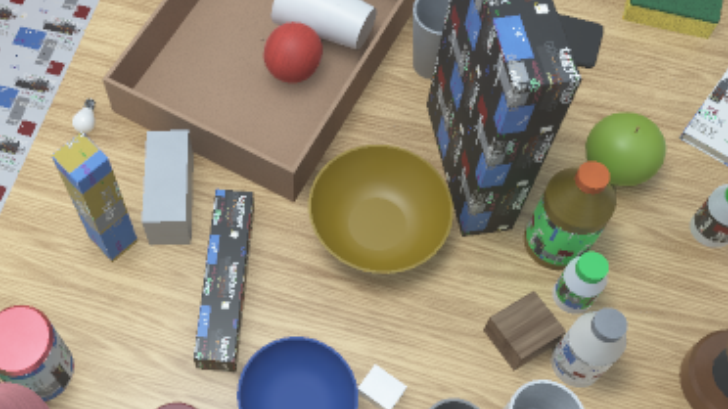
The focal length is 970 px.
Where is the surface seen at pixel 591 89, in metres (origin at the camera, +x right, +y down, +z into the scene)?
(0.272, -0.142, 1.235)

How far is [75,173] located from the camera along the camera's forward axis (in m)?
0.916

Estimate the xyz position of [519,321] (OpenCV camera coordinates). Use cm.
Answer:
(15.7, 12.0, 105.3)

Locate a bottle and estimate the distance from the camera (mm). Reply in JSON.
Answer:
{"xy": [725, 212], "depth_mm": 1091}

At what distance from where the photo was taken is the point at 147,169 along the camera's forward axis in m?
1.079

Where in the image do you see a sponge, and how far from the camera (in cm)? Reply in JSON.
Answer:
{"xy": [674, 0], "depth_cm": 125.3}

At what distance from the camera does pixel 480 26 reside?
36.60 inches

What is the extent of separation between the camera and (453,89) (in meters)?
1.069

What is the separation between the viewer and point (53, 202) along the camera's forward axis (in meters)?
1.123

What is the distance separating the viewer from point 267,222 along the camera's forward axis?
1130mm

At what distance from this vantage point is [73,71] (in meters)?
1.205

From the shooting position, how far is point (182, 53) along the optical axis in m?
1.222

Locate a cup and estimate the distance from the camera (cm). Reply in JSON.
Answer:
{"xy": [323, 8], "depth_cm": 118.0}
